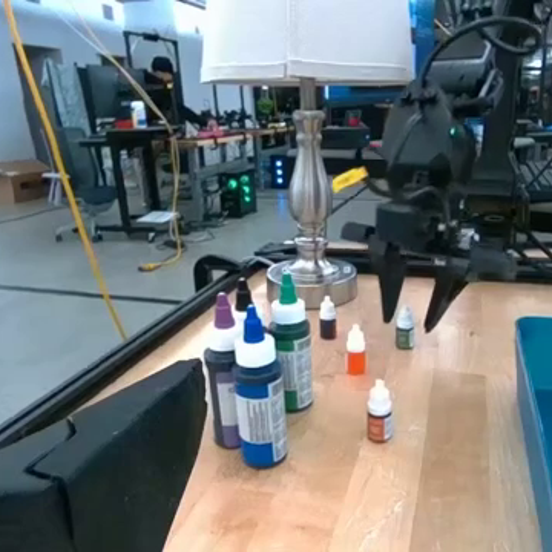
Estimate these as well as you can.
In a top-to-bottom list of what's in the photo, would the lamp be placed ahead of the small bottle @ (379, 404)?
yes
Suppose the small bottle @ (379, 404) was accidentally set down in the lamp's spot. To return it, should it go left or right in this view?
right
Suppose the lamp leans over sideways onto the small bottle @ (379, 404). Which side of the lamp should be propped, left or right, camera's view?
right
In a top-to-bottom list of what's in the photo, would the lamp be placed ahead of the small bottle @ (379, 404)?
yes
